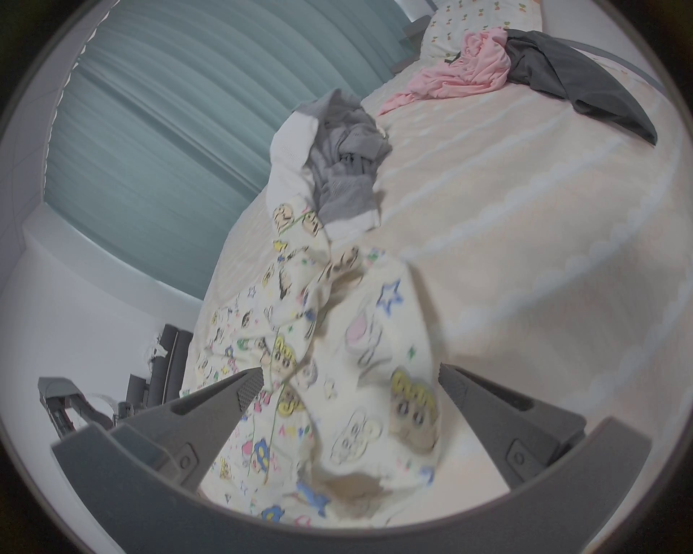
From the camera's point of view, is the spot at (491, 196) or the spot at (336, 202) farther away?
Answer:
spot at (336, 202)
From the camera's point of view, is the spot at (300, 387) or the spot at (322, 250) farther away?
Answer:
spot at (322, 250)
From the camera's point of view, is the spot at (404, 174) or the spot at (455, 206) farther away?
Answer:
spot at (404, 174)
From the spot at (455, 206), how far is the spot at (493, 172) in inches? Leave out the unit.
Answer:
2.4
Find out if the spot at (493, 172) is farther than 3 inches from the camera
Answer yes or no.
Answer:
Yes.
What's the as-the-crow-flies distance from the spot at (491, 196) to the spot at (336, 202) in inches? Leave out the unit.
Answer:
6.9
